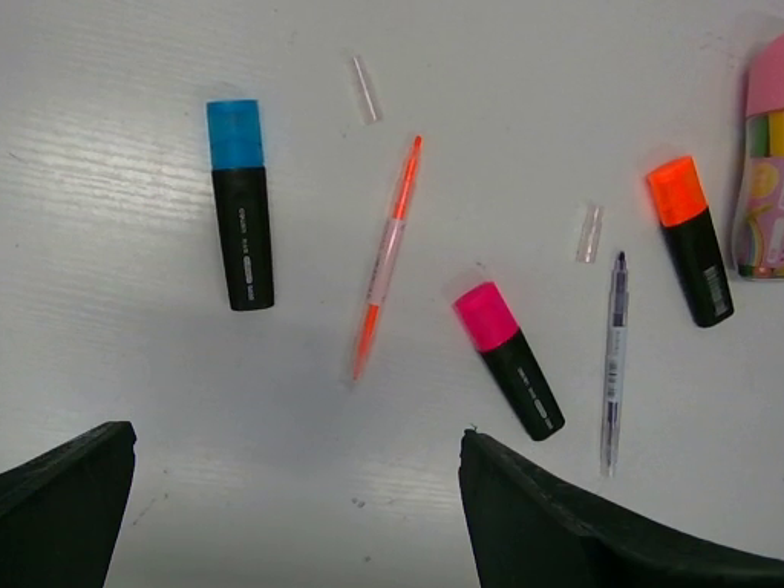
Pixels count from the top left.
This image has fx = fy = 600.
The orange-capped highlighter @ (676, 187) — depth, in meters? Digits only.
0.342

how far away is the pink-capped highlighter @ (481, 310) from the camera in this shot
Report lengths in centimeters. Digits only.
34.1

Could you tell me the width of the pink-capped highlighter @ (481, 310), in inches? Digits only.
1.0

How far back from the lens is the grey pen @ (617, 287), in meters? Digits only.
0.365

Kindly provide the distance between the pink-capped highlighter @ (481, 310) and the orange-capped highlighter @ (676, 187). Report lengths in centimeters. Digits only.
13.3

